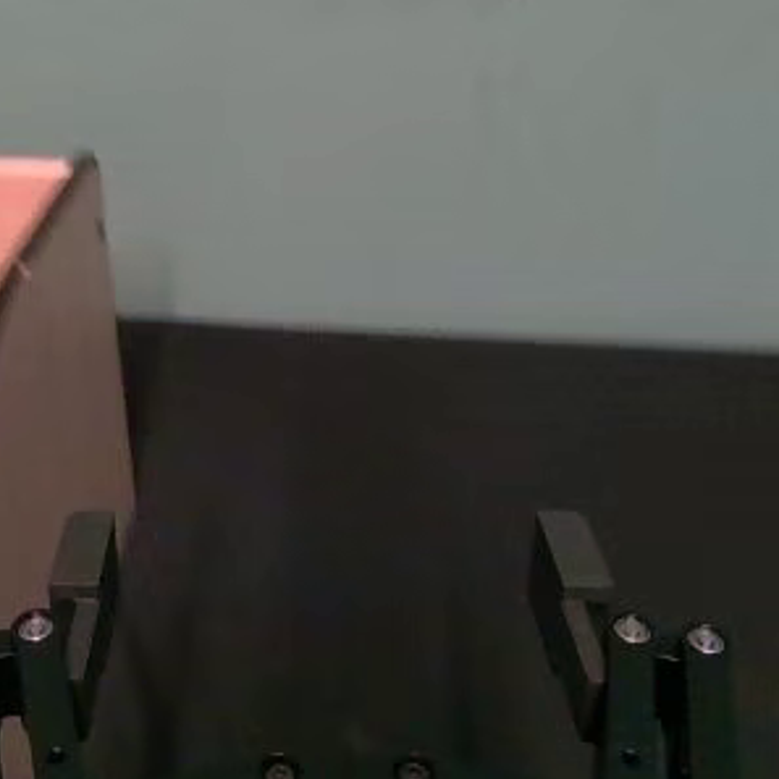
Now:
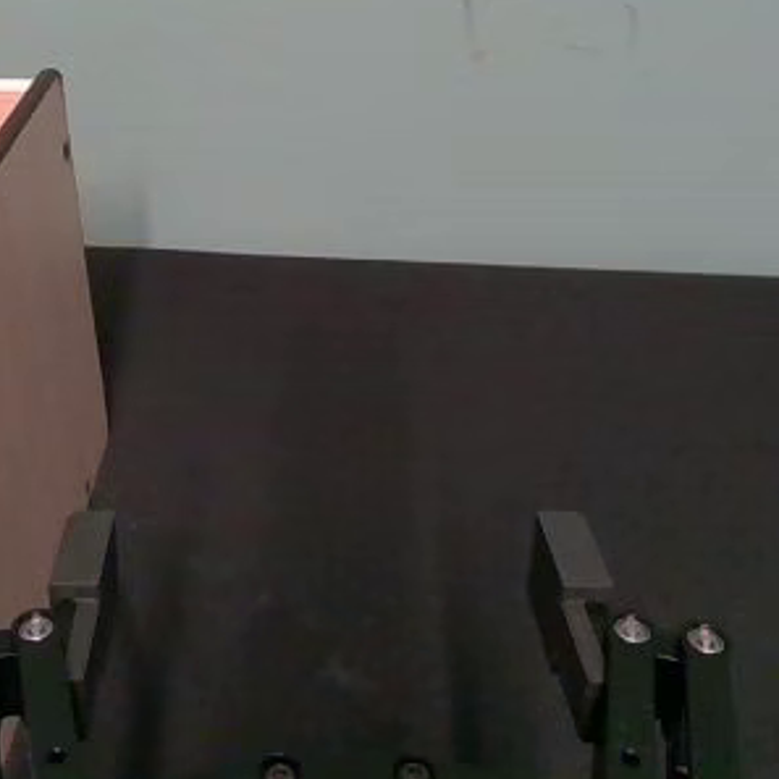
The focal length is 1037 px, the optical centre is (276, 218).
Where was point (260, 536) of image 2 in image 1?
[282, 603]
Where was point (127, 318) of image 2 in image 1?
[153, 388]
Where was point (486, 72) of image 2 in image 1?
[501, 152]
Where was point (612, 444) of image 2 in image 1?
[625, 516]
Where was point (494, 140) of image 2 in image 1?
[509, 217]
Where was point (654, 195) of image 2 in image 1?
[665, 271]
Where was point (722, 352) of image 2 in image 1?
[733, 426]
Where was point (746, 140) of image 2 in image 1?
[753, 218]
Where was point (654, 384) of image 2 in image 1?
[666, 457]
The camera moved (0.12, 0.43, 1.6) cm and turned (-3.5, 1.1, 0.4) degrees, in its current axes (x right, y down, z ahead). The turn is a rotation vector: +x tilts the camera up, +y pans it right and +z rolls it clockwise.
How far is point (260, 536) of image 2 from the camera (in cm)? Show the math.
Same point in image 1: (282, 603)
Lens distortion: small
Corrected for the turn = (282, 603) rotated by (3.5, -1.1, -0.4) degrees = (265, 532)
Parallax in x = 265 − 260 = 5 px, too small to triangulate
Depth ≈ 31.9 cm
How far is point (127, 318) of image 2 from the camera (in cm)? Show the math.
Same point in image 1: (153, 388)
Lens distortion: small
Corrected for the turn = (153, 388) rotated by (3.5, -1.1, -0.4) degrees = (135, 325)
Parallax in x = 135 − 127 = 8 px, too small to triangulate
Depth ≈ 41.5 cm
